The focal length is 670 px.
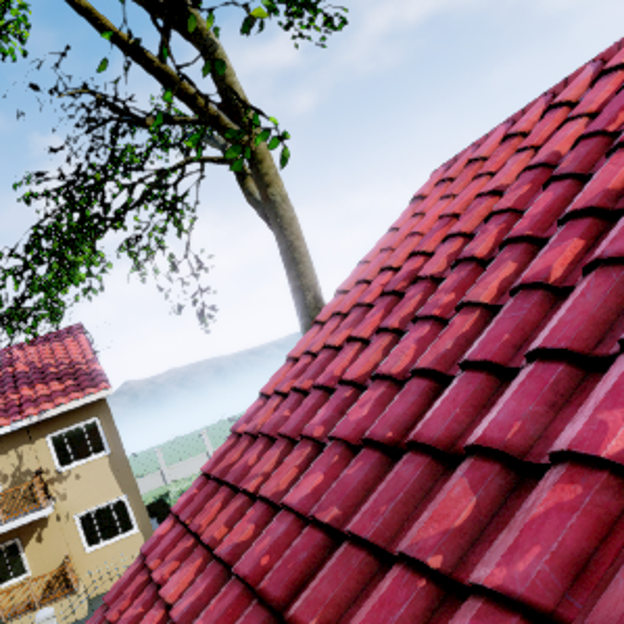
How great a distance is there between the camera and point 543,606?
199cm

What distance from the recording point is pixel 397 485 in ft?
10.1

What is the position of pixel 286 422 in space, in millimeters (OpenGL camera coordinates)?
(-231, -861, -5202)

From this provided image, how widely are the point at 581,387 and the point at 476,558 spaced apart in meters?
0.77

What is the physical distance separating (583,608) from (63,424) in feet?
76.4

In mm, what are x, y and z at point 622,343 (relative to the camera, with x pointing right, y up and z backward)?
(1042, -114, -2571)

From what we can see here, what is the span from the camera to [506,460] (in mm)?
2649

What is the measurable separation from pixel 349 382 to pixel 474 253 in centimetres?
118

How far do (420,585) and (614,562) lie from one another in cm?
70

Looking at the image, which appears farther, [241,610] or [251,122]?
[251,122]

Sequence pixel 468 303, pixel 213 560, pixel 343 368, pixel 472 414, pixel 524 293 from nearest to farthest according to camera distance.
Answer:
1. pixel 472 414
2. pixel 524 293
3. pixel 468 303
4. pixel 213 560
5. pixel 343 368

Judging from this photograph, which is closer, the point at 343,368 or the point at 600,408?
the point at 600,408

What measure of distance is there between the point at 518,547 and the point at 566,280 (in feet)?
5.32

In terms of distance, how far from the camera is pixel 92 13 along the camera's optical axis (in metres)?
16.2

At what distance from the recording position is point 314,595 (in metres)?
2.91

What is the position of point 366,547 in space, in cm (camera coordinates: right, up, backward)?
(21, -102, -295)

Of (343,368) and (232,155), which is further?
(232,155)

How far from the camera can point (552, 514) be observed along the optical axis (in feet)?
7.13

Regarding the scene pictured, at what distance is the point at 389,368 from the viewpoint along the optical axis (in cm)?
426

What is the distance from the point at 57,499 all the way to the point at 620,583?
23572 millimetres

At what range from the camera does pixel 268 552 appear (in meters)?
3.78

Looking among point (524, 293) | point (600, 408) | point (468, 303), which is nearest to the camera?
point (600, 408)

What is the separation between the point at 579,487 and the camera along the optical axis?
2.19m
